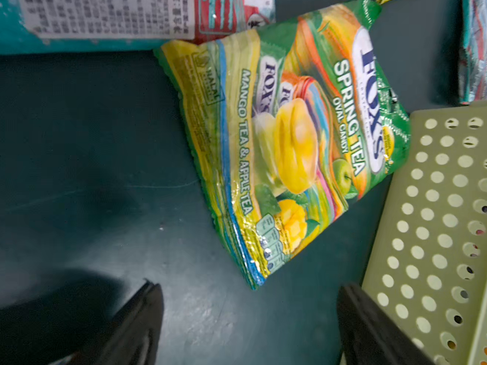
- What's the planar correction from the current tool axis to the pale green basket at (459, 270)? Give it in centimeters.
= right 14.2, down 5.3
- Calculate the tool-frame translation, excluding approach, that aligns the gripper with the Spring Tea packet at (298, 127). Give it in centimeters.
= right 2.6, up 3.8
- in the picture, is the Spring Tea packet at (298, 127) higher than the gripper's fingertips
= yes
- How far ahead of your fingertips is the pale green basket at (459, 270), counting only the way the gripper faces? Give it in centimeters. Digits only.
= 5.7
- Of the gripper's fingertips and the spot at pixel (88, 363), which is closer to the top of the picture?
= the gripper's fingertips
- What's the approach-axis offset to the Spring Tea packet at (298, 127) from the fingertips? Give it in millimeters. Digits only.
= 70
